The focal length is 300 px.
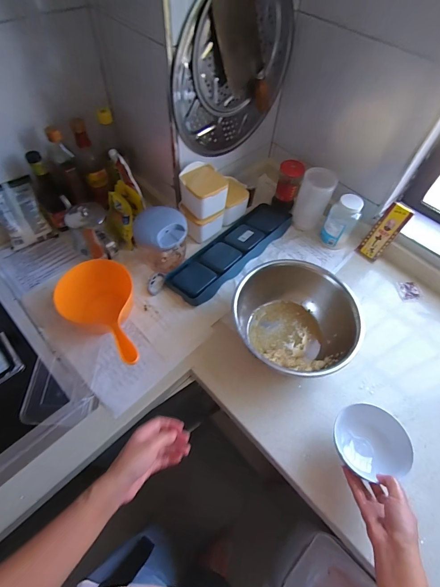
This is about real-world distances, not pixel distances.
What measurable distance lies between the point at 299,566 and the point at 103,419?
0.452m

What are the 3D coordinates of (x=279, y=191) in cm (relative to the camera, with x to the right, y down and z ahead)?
(16.8, -29.0, 86.7)

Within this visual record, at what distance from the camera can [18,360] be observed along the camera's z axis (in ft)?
2.048

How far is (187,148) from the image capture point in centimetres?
70.6

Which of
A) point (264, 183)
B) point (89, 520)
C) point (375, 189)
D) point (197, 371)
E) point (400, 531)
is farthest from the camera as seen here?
point (264, 183)

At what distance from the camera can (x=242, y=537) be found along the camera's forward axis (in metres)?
1.102

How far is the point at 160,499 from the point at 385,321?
1.146 metres

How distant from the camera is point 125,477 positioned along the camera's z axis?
0.397 m

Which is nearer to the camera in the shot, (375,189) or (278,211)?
(375,189)

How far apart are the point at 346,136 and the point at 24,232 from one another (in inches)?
34.10

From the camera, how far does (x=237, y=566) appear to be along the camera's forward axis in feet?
3.512

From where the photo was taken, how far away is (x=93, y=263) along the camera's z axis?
0.648 meters

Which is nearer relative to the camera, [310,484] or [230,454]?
[310,484]

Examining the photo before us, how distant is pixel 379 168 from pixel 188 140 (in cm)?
46.9

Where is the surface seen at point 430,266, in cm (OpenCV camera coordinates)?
(53.0, -6.7, 76.7)

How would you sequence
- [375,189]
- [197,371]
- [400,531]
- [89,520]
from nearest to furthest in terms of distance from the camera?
[89,520], [400,531], [197,371], [375,189]

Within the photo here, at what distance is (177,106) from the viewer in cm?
61.5

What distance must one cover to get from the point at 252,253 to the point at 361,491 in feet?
1.747

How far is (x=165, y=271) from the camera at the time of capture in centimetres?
77.1

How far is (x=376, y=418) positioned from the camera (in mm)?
534

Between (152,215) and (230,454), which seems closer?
(152,215)

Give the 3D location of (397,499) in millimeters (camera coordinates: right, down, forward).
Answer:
(250, 290, 429)

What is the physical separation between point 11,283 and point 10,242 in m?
0.126
